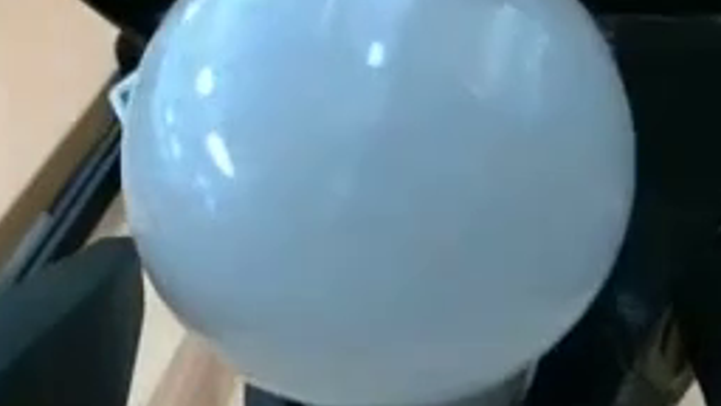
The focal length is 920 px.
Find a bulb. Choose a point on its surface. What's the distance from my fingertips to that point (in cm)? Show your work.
Where the fingertips would meet: pixel (416, 277), depth ≈ 11.0 cm
Bulb: pixel (384, 139), depth ≈ 8.3 cm
Forward = object depth − fingertip depth = 8.3 − 11.0 = -2.7 cm
Right of the fingertips ≈ -0.5 cm
Down from the fingertips ≈ -1.7 cm
Straight-line distance = √(forward² + right² + down²) = √((-2.7)² + (-0.5)² + (-1.7)²) = 3.2 cm
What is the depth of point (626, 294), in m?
0.112
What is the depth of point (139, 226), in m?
0.093
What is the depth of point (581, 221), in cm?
8.5
